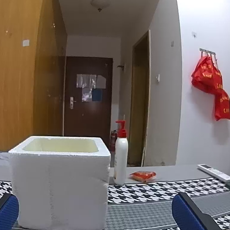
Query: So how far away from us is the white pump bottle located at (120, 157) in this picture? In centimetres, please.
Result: 54.6
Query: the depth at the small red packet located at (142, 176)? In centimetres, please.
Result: 58.6
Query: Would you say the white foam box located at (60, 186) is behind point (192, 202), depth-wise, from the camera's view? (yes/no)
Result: Yes.
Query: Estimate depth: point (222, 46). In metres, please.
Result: 1.631
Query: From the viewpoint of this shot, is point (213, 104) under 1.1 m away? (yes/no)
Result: No.
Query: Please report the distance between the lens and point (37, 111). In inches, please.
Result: 64.0
